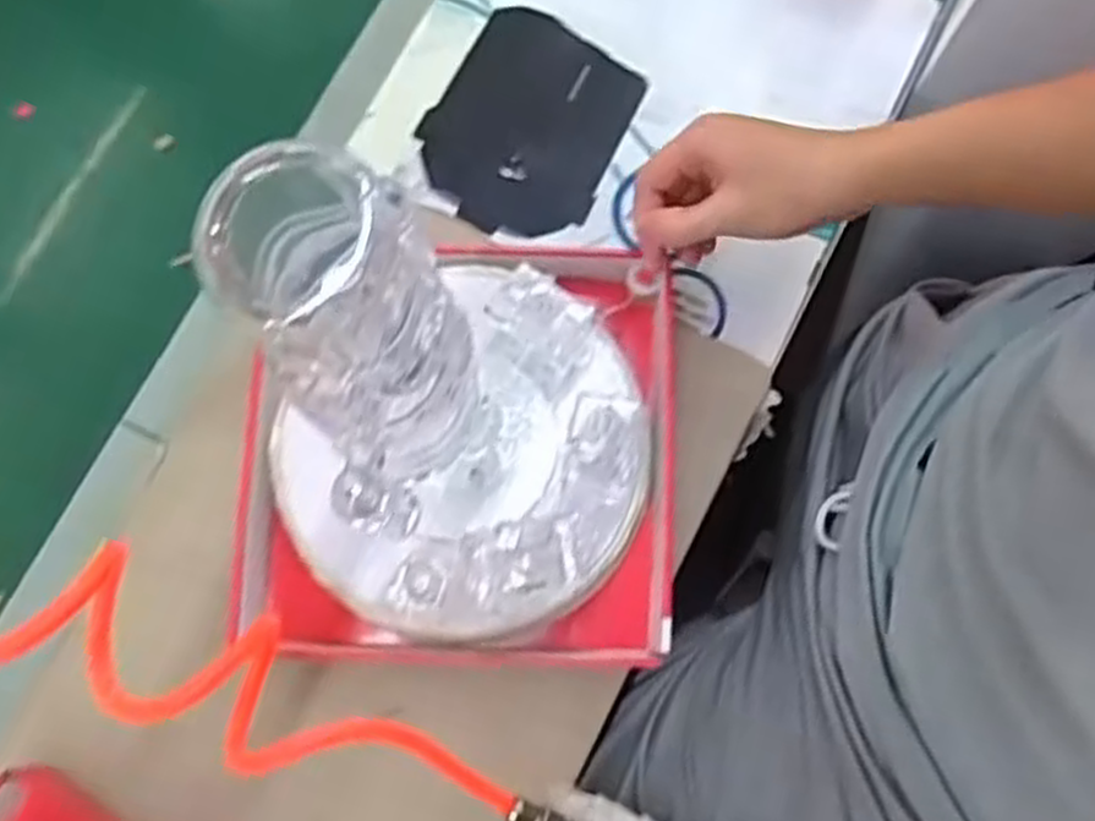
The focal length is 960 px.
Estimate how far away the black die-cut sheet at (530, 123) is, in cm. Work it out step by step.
Edge pixels: (588, 40), (467, 223)
Actual size ≈ 14.3 cm
Apparent size = √((588 − 467)² + (223 − 40)²) = 219 px
Distance = focal length × actual size / apparent size = 960 × 14.3 / 219 = 62.7 cm
